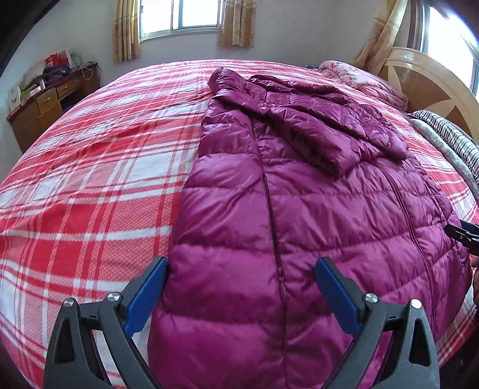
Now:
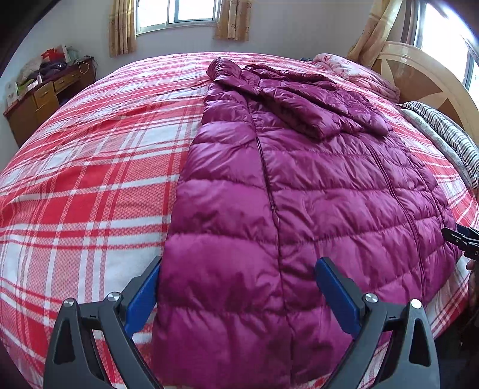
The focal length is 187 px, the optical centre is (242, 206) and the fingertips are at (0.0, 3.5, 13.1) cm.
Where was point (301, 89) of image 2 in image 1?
[313, 106]
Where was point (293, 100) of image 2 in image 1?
[307, 126]
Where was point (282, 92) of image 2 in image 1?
[294, 113]
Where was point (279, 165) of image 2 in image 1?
[289, 216]
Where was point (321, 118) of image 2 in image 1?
[340, 150]
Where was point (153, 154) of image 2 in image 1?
[141, 195]
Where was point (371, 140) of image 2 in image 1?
[389, 167]
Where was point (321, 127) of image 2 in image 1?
[340, 162]
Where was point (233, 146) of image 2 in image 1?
[235, 193]
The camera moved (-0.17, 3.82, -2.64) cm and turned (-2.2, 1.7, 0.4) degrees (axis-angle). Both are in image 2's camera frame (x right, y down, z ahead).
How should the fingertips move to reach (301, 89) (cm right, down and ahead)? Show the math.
Same point in image 1: (313, 106)
Lens distortion: too large to triangulate
Depth ≈ 24.0 cm
Right of the camera ≈ 9.3 cm
Down from the camera ≈ -18.4 cm
Offset = (right, down, depth) − fingertips = (9.3, -18.4, 24.0) − (0.0, 3.5, 13.1) = (9.3, -21.9, 10.9) cm
Would closing now pinch that exact spot? no
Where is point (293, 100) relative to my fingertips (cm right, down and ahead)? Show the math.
Same point in image 1: (307, 126)
Lens distortion: too large to triangulate
Depth ≈ 19.0 cm
Right of the camera ≈ 6.0 cm
Down from the camera ≈ -12.5 cm
Offset = (right, down, depth) − fingertips = (6.0, -12.5, 19.0) − (0.0, 3.5, 13.1) = (6.0, -16.0, 5.9) cm
Would closing now pinch that exact spot? no
